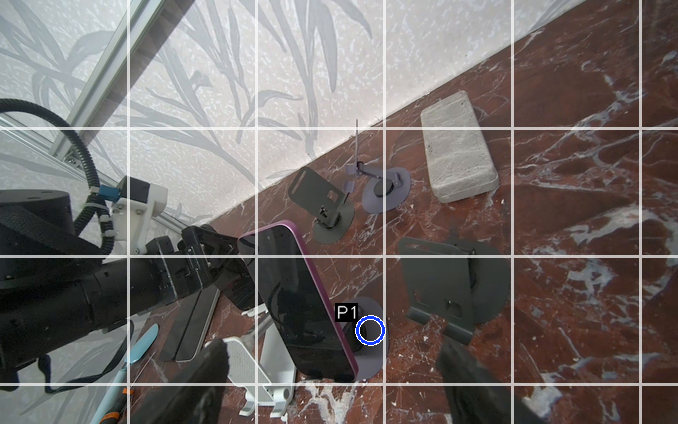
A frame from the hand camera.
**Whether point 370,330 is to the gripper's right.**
yes

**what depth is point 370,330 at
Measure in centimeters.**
26.6

